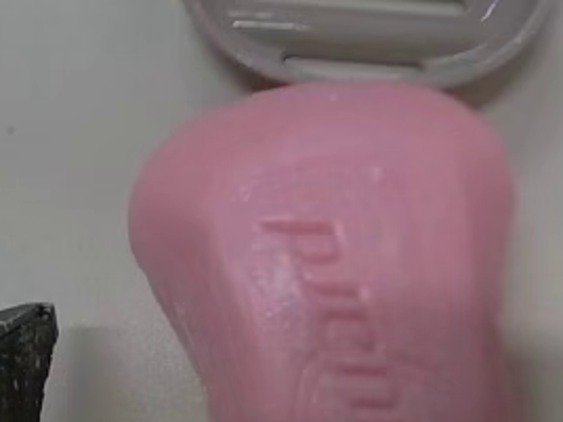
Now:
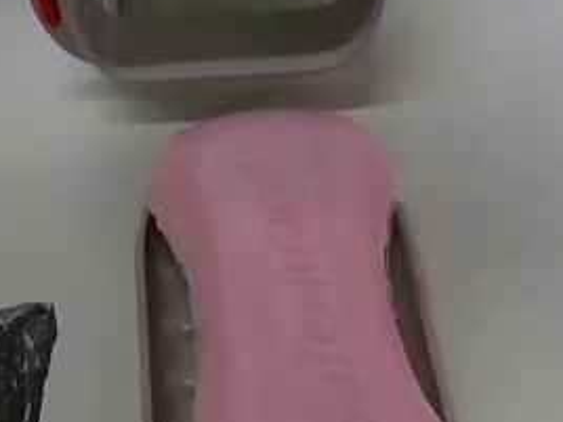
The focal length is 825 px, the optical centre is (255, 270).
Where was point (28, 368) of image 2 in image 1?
on the gripper
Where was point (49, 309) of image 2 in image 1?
on the gripper
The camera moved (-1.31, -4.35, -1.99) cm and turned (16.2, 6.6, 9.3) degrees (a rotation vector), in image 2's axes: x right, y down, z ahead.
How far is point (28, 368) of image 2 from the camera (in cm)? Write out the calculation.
Match in image 1: it moves with the camera, so can't triangulate
Depth ≈ 9.3 cm
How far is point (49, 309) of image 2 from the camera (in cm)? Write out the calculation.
Match in image 1: it moves with the camera, so can't triangulate
Depth ≈ 10.0 cm
